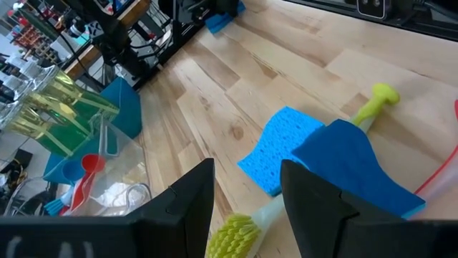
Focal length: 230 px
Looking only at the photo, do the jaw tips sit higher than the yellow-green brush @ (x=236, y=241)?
yes
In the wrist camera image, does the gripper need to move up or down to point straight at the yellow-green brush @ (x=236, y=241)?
down
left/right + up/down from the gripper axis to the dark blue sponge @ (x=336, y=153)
9.2 centimeters right and 4.0 centimeters down
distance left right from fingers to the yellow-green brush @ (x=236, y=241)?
0.5 centimeters left
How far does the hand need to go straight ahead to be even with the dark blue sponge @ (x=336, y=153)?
~10.7 centimeters
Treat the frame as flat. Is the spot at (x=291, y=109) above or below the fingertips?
above
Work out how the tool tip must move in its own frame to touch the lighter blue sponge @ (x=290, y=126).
6.4 centimeters right, 3.9 centimeters down and 18.2 centimeters forward
